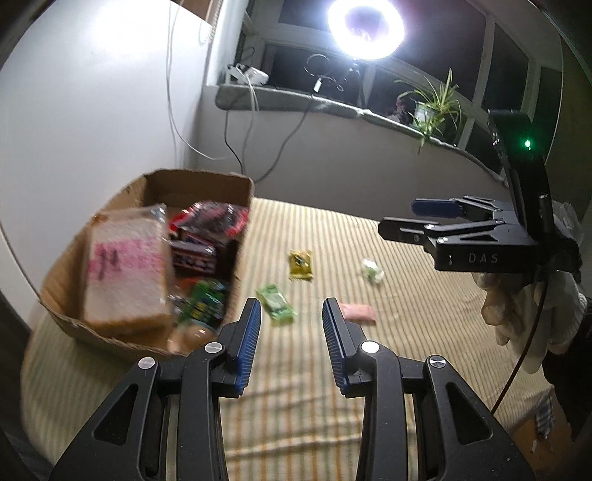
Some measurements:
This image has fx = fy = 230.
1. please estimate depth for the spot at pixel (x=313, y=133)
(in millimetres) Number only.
612
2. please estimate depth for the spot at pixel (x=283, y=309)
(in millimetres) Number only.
224
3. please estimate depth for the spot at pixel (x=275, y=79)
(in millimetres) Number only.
1185
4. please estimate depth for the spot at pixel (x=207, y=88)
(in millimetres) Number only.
518
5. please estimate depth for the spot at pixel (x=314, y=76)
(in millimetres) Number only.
1208
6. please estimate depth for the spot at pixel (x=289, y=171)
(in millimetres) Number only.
688
